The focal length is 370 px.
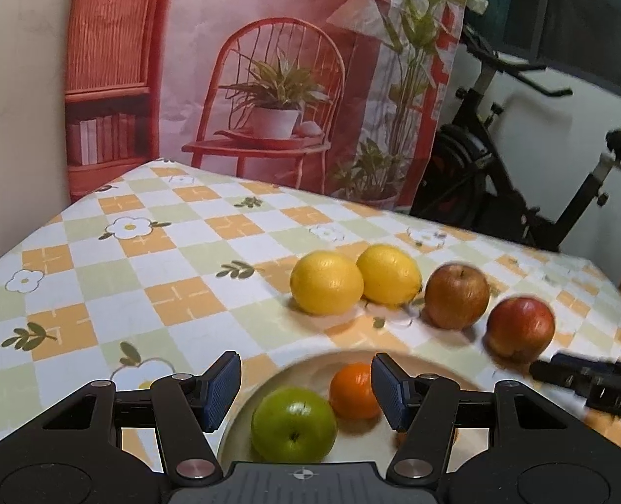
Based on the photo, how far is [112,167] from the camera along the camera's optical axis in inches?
28.74

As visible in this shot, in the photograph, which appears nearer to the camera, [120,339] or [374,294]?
[120,339]

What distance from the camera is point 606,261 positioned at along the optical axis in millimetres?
1143

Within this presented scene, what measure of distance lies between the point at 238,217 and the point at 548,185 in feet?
4.612

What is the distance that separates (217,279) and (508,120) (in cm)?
158.4

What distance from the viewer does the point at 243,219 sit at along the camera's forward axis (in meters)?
0.455

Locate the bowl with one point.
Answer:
[440,367]

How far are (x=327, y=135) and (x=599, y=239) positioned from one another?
1155mm

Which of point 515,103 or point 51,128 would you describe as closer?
point 51,128

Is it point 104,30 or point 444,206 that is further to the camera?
point 444,206

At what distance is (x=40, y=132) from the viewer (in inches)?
31.41

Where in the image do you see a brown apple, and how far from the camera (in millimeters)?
(458, 296), 304 millimeters

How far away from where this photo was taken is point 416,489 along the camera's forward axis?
2.06 inches

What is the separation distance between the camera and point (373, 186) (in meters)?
1.292

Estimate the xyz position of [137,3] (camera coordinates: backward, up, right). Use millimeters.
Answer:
(-573, 520, -351)

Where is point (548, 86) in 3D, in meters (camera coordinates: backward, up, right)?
(-1.219, 0.720, 1.006)

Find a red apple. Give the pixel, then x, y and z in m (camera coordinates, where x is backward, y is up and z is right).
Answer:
[520, 329], at (-0.281, -0.066, 0.185)

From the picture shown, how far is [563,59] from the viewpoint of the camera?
1.209 meters

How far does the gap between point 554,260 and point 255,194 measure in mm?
530

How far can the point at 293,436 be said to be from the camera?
16.3 centimetres
